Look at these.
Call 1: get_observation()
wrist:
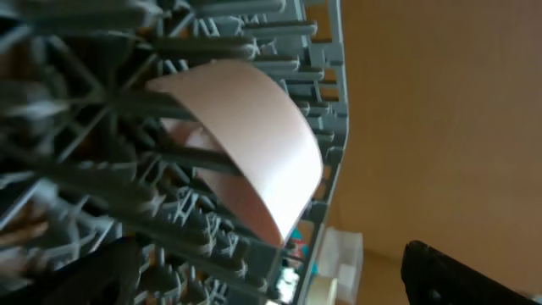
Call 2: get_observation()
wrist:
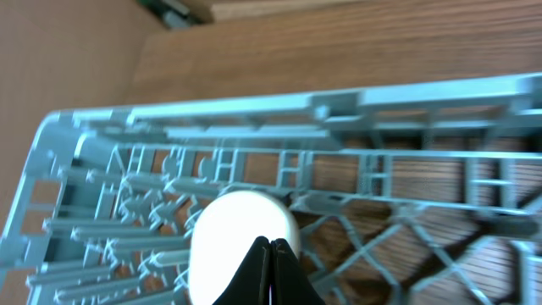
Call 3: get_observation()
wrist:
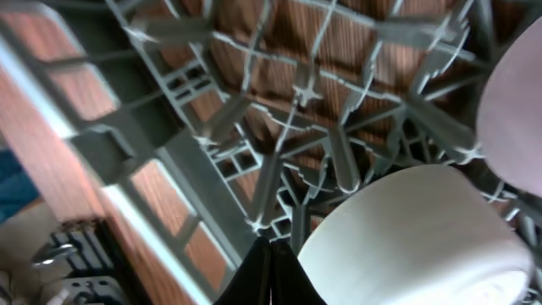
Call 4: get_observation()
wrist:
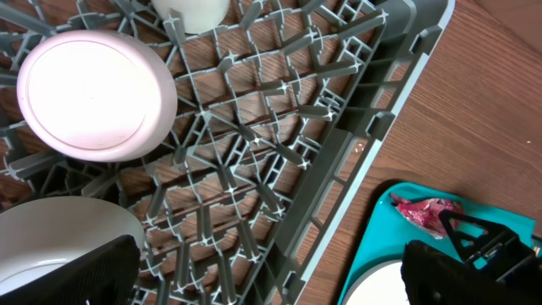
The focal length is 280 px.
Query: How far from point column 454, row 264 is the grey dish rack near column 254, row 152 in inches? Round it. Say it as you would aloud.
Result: eleven inches
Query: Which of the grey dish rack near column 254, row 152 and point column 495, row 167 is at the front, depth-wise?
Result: the grey dish rack near column 254, row 152
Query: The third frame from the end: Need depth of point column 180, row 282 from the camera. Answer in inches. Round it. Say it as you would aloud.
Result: eleven inches
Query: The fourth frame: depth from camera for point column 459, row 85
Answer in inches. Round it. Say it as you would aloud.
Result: sixteen inches
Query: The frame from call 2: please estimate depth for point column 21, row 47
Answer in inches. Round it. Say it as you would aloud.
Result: thirteen inches
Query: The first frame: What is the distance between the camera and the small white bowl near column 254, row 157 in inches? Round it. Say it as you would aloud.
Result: five inches
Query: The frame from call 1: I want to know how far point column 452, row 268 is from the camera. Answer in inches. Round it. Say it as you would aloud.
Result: three inches
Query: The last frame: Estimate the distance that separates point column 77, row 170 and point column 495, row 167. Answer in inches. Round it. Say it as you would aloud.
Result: twenty-four inches
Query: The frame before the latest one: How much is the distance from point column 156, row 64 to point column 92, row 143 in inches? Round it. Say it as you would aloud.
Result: three inches
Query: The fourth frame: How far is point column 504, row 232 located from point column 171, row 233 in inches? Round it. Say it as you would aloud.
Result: sixteen inches
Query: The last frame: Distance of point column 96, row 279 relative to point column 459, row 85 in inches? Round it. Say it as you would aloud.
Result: twenty inches
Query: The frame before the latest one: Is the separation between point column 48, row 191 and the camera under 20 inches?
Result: yes
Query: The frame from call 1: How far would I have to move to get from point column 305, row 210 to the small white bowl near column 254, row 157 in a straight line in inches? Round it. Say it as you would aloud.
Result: eleven inches
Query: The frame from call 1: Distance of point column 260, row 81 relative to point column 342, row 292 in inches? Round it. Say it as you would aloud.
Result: thirty-seven inches
